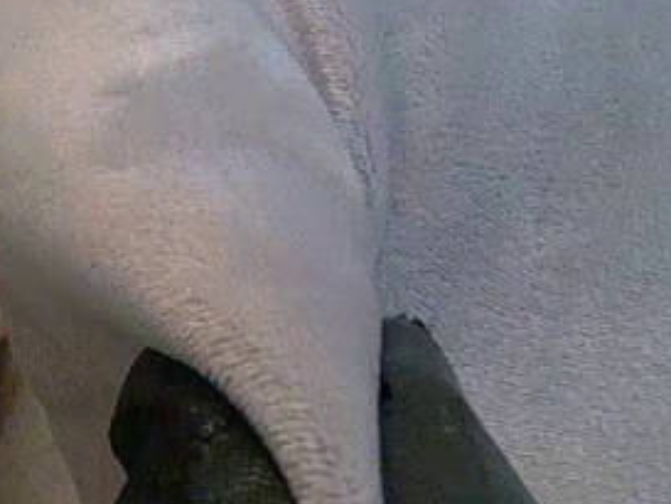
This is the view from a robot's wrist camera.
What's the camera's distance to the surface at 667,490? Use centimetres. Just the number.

9.9

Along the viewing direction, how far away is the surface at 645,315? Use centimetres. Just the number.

11.0

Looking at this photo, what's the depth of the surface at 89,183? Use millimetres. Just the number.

82

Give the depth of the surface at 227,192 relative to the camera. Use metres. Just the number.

0.080

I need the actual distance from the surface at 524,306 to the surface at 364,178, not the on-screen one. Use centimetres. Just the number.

2.2

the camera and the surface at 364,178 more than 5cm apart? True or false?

True.

